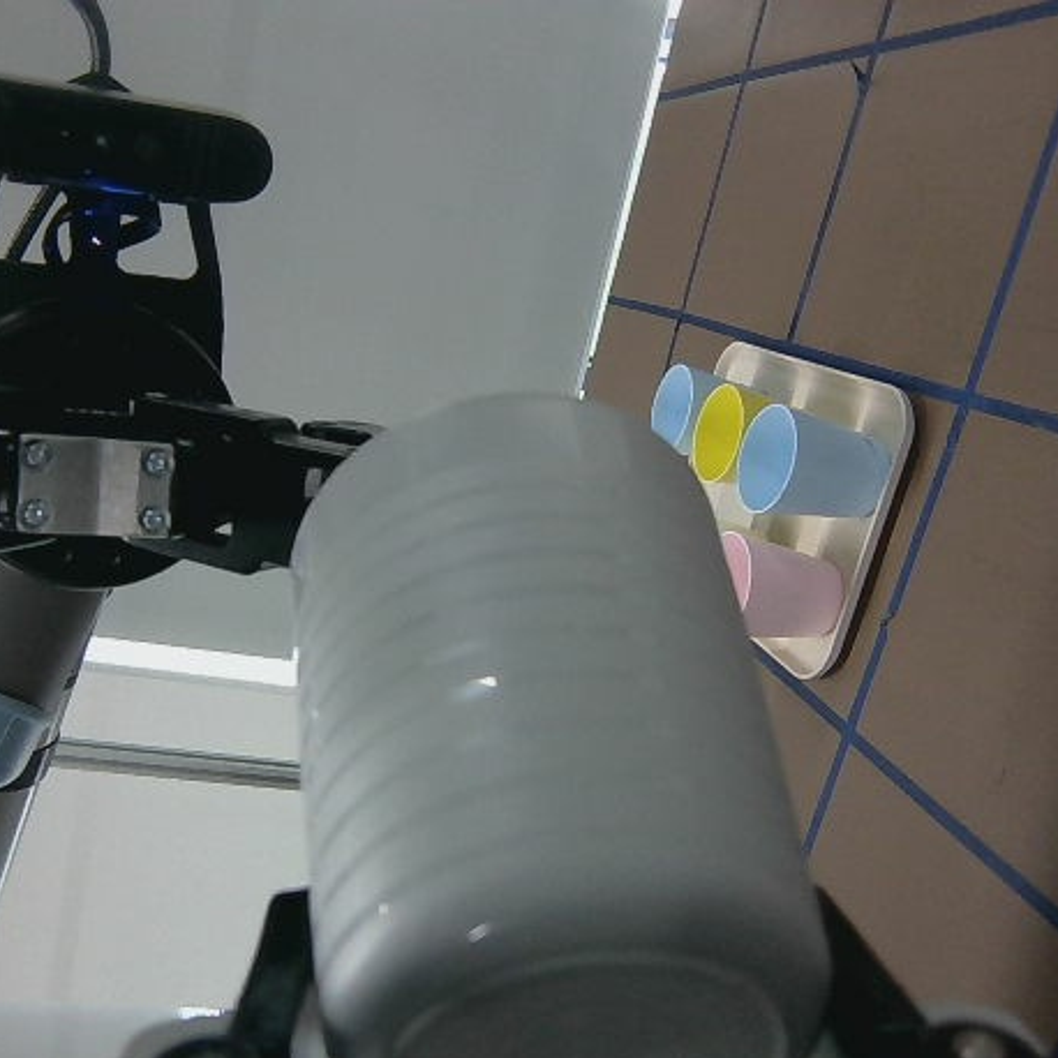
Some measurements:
Q1. If the image were rotated by four quarter turns, would the cup sit on the right or left?
A1. right

Q2. Which side of the cup would you tap to send it toward the middle of the picture, left or right?
A2. right

Q3. Should a rope on the tray at 853,403 be pulled rightwards to centre it in the frame?
A3. no

